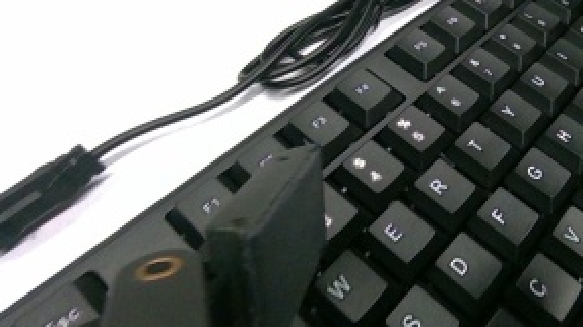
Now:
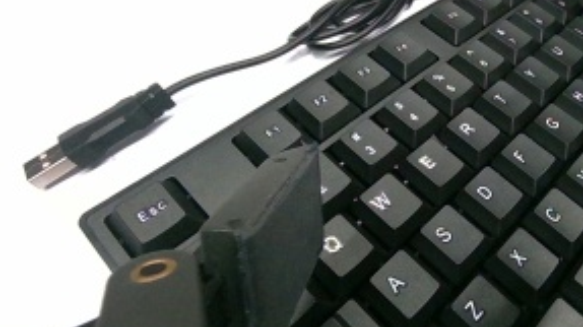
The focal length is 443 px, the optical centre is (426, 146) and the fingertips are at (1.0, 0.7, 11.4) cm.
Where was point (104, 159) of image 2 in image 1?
[18, 241]
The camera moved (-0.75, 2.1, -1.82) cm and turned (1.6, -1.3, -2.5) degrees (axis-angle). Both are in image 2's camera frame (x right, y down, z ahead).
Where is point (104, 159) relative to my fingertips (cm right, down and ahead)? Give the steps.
Match in image 1: (18, 241)
Lens distortion: small
Corrected for the turn = (18, 241) rotated by (-1.6, 1.3, 2.5) degrees = (30, 234)
Disparity in y = 234 - 159 = 75 px
Pixels from centre = 234 - 146 = 88 px
Depth = (focal length * move down - pixels from centre * move ahead) / disparity = (443 * 2.1 - 88 * (-1.82)) / 75 = (930.3 - (-160.16)) / 75 = 1090.46 / 75 = 14.5 cm
Right of the camera ≈ -10.7 cm
Down from the camera ≈ 0.4 cm
From the fingertips = (right, down, depth) - fingertips = (-10.7, 0.4, 14.5) - (1.0, 0.7, 11.4) = (-11.7, -0.3, 3.1) cm
Would closing now pinch that exact spot? no
